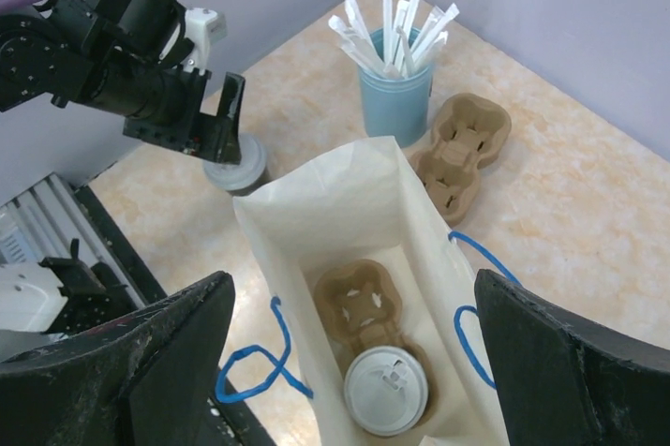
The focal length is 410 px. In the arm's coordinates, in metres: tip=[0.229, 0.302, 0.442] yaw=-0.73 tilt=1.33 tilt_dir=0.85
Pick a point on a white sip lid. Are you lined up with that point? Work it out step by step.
White sip lid: at (385, 376)
Spot straight below the gripper: (373, 373)
Error right in the image ≈ 0.013 m
Error up in the image ≈ -0.003 m
Image right, in the arm's axes = (cos(yaw), sin(yaw)) = (cos(-0.73), sin(-0.73)) = (0.745, -0.667)
Image up, in the arm's axes = (-sin(yaw), cos(yaw)) = (0.667, 0.745)
Move = error right × image right + error up × image up = 0.013 × (0.745, -0.667) + (-0.003) × (0.667, 0.745) = (0.008, -0.011) m
Goal = tip + move = (0.229, 0.302) + (0.008, -0.011) = (0.237, 0.291) m
Distance to move = √(0.008² + (-0.011)²) = 0.014 m
Lined up (within 0.02 m)? 0.014 < 0.02, so yes
